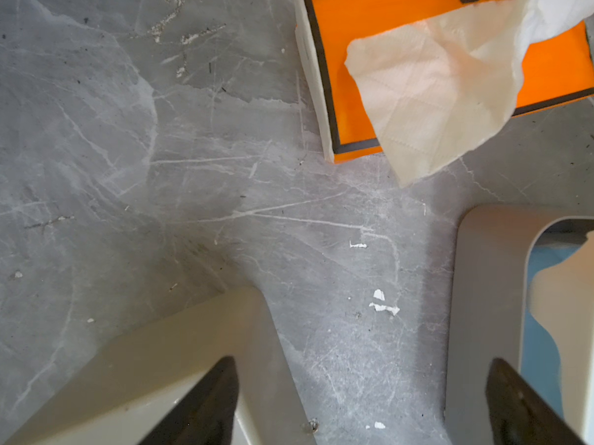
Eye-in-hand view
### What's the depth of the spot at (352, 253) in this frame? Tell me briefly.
The camera is 243mm from the spot at (352, 253).

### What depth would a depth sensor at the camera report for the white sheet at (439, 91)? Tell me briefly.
Roughly 124mm from the viewpoint.

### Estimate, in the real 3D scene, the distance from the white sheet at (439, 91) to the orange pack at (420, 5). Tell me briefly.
Estimated: 46mm.

